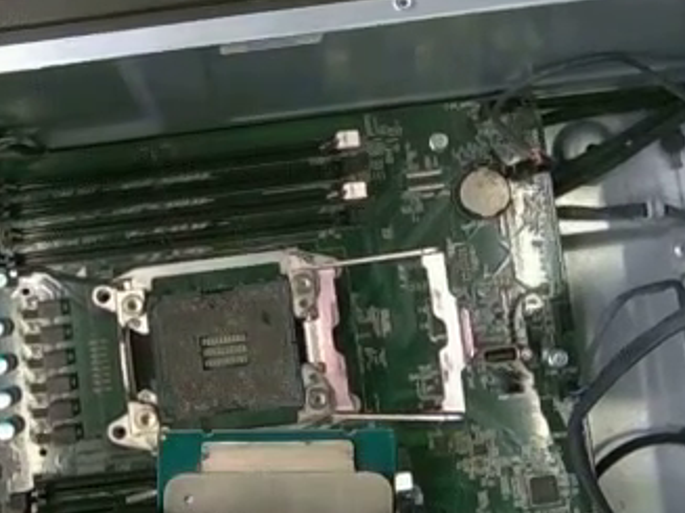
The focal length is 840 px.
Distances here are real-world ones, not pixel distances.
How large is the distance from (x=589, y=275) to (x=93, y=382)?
0.214 m

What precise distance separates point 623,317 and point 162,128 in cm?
21.1

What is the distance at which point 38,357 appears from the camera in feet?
1.081

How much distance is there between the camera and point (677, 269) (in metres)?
0.377

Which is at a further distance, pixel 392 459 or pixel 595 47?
pixel 595 47

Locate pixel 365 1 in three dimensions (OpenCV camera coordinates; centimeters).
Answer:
(0.5, -6.1, 20.0)

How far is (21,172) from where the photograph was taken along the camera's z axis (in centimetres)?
32.9

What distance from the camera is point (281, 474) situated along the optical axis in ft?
0.517

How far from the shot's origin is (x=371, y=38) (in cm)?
24.6

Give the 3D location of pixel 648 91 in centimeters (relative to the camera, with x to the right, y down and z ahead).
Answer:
(13.1, -7.2, 37.7)

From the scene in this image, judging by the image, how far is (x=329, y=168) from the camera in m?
0.342

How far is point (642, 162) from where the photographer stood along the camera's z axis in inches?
15.02

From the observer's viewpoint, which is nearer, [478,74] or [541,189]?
[478,74]

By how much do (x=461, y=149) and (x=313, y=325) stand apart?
9.6 centimetres

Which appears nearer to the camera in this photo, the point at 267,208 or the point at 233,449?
the point at 233,449

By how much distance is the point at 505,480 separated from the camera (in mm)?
352

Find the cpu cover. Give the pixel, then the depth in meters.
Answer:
[407, 331], 0.349 meters

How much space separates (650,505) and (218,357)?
193 millimetres
